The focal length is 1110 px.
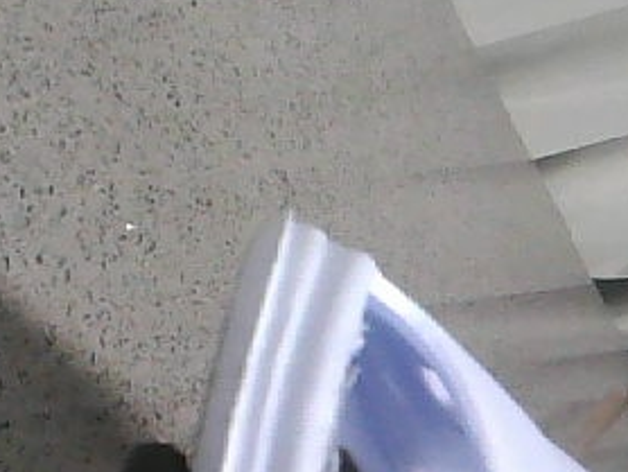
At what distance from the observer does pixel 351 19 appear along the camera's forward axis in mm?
506

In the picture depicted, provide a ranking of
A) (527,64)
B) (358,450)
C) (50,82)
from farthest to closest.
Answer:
1. (527,64)
2. (50,82)
3. (358,450)

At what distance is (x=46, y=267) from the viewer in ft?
0.91

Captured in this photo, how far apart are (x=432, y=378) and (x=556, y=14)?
22.03 inches

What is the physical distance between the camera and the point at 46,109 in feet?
0.94

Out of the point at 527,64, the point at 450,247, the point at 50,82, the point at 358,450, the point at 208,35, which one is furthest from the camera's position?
the point at 527,64

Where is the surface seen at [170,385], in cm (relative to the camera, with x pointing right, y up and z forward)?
(-4.2, -4.3, 32.1)

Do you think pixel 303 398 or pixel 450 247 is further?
pixel 450 247

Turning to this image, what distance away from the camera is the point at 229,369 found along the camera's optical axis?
10.1 centimetres

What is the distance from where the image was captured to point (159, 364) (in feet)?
1.04

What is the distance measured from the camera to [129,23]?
1.088ft

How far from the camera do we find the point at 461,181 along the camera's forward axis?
0.62m

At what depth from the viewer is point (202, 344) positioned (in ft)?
1.12

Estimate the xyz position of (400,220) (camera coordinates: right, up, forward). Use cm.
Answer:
(4.0, 0.7, 52.3)

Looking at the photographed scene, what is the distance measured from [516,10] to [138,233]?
0.41 m

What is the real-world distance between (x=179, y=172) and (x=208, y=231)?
0.076 feet

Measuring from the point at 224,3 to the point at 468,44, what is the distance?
0.32m

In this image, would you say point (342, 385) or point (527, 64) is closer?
point (342, 385)

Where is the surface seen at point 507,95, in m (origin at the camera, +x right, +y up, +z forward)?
(0.125, 0.091, 0.733)

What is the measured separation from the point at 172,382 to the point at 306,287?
223 mm

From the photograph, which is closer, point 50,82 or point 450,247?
point 50,82

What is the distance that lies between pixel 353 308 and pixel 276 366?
0.01 m

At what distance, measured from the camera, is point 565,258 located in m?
0.83
